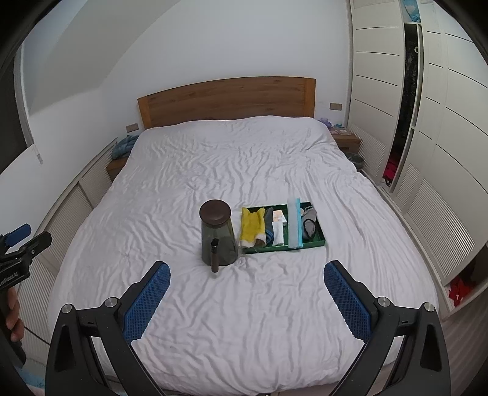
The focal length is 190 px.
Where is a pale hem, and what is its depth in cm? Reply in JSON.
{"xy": [247, 243], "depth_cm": 63.5}
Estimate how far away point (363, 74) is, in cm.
128.3
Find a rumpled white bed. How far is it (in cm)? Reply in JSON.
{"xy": [213, 170], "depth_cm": 107.7}
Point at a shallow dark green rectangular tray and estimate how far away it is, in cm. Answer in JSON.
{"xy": [321, 240], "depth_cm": 63.6}
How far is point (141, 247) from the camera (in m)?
0.686
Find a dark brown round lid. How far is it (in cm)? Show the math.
Location: (215, 212)
Edge pixels: (201, 219), (228, 205)
Size in pixels = √((228 − 201)² + (219 − 205)²) = 30 px
Real size ≈ 8.5 cm
Depth = focal length × real size / size in pixels = 190 × 8.5 / 30 = 53.8 cm
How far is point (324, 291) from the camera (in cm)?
51.8
